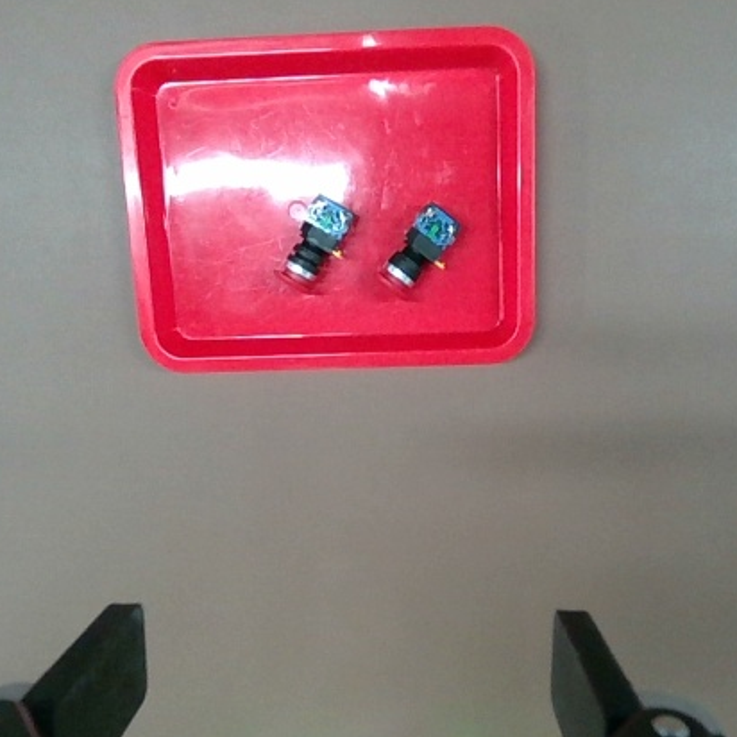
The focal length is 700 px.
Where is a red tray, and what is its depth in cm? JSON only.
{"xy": [147, 222], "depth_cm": 57.5}
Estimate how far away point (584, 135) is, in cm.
57.4
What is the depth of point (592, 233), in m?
0.590
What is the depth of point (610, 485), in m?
0.636
